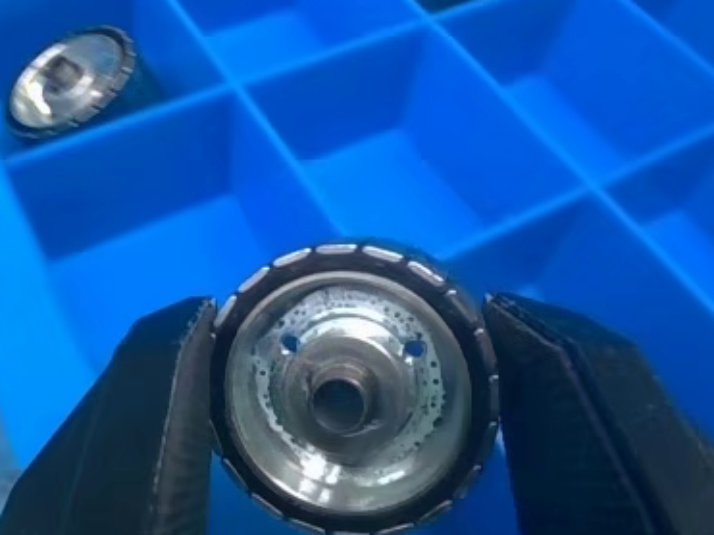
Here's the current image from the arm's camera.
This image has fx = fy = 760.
Along the viewing direction, how far away is the surface at (x=295, y=266)? Use millimeters. Answer: about 89 mm
Let me know the depth of the surface at (x=480, y=339). Use millimeters. Answer: about 90 mm
In this photo, does the surface at (x=264, y=179) lie less than 380 mm from the point the shot was taken from? True or false? Answer: true
Quick one: the surface at (x=645, y=43) or the surface at (x=668, y=306), which is farther out from the camera? Answer: the surface at (x=645, y=43)
I'd like the distance from the camera to the surface at (x=612, y=231). Use millimeters. Answer: about 157 mm
How far is the surface at (x=264, y=179) away from the surface at (x=668, y=306)? Use millimeters. Answer: about 84 mm
Looking at this photo, what's the depth of the surface at (x=218, y=224)? Use millimeters. Answer: about 178 mm
